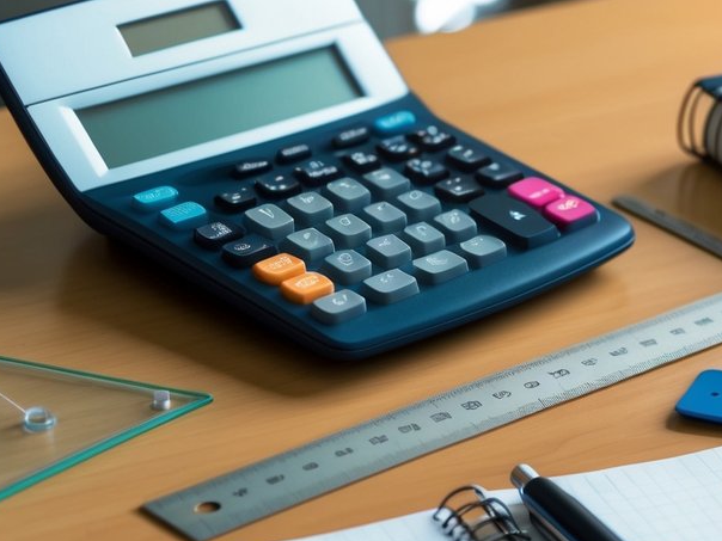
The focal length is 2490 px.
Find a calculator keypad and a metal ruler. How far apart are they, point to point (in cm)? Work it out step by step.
Calculator keypad: at (368, 220), depth ~ 72.5 cm
Metal ruler: at (479, 405), depth ~ 67.8 cm
Gap across the image ~ 6.3 cm
Depth gap = 72.5 - 67.8 = 4.7 cm
Total distance = sqrt(gap across the image**2 + depth gap**2) = sqrt(6.3**2 + 4.7**2) = 7.9 cm
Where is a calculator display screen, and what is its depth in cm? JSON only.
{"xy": [216, 106], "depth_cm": 76.4}
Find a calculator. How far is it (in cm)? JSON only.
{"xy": [285, 159], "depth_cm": 75.2}
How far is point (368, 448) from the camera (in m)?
0.658
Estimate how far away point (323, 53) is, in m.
0.790
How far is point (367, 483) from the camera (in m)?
0.645
